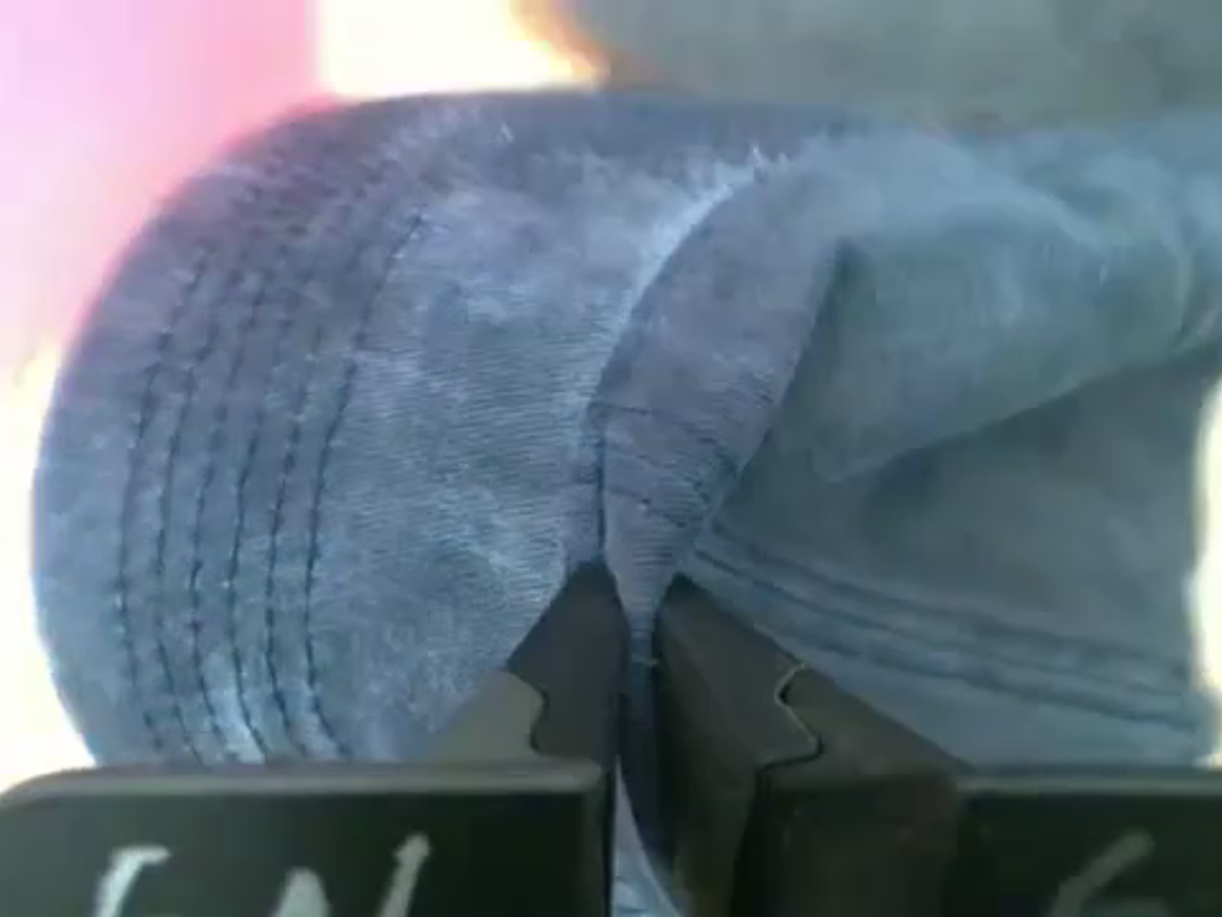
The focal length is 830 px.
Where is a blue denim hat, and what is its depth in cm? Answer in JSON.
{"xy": [795, 355], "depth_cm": 10.9}
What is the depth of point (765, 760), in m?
0.061
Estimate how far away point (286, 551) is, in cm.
11.5
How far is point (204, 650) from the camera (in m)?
0.116
